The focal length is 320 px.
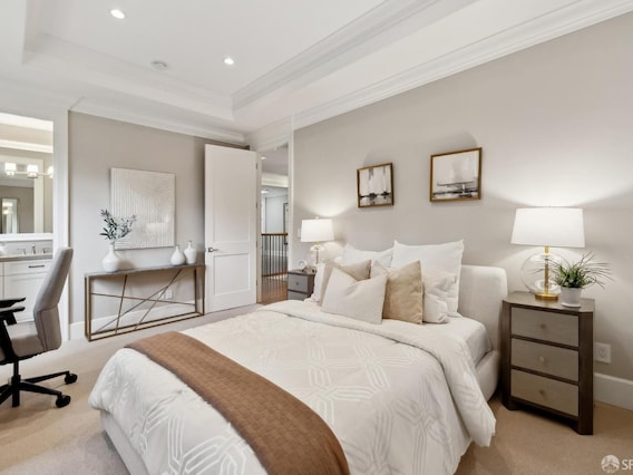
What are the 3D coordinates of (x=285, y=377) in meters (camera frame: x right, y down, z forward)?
(-0.13, 0.60, 1.38)

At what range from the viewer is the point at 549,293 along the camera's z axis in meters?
2.19

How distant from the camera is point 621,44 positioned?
2058mm

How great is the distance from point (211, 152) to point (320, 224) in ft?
6.73

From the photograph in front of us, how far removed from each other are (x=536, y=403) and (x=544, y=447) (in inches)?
12.1

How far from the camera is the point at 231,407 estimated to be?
1.15 meters

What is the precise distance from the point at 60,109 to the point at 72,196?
93 centimetres

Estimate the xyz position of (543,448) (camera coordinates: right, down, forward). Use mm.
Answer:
(1241, 1154, 1749)

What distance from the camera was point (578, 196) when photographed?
2220 millimetres

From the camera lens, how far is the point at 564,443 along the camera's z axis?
179 cm

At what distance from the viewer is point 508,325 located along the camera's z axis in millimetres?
2117

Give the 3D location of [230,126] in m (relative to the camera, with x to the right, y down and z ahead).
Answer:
(-1.23, -1.59, 4.62)

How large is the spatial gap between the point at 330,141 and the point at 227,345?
9.03 feet

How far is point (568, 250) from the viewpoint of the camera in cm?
227

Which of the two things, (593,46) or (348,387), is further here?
(593,46)

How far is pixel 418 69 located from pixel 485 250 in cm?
172

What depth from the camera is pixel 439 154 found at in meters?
2.87

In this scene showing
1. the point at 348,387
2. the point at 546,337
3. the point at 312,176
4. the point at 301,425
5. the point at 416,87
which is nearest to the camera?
the point at 301,425

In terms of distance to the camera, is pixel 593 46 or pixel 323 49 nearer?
pixel 593 46

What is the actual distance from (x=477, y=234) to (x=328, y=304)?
1.42 meters

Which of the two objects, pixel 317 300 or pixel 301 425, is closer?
pixel 301 425

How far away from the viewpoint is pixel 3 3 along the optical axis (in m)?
2.10

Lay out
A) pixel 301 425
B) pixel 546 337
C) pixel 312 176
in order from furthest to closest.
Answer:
pixel 312 176
pixel 546 337
pixel 301 425
